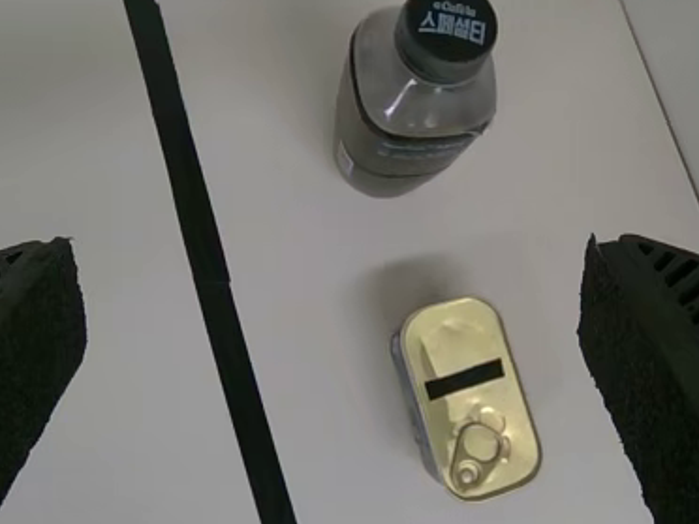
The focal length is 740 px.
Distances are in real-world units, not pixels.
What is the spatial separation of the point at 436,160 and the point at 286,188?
4.35 inches

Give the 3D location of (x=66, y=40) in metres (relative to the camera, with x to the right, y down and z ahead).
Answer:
(-0.167, -0.132, 0.436)

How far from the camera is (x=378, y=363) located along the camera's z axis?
42.5cm

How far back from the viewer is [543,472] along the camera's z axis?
16.77 inches

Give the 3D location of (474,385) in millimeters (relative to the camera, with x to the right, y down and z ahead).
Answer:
(65, 64, 385)

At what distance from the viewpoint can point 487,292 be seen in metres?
0.441

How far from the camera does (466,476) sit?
0.375m

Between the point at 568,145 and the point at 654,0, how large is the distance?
0.110 m

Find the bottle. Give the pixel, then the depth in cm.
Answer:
(412,107), 31.7 cm

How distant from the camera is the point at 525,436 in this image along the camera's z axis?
1.255 feet

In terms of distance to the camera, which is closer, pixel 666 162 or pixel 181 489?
pixel 181 489

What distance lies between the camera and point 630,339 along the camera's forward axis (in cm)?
9.4

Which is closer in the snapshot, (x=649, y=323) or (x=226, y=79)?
(x=649, y=323)

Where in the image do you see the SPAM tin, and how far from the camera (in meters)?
(468,410), 0.382 meters

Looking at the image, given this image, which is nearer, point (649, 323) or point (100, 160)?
point (649, 323)

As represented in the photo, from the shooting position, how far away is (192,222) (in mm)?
426

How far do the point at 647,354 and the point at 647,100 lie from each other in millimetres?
438

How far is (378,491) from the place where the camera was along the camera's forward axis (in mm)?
413

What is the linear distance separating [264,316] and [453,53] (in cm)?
19.8
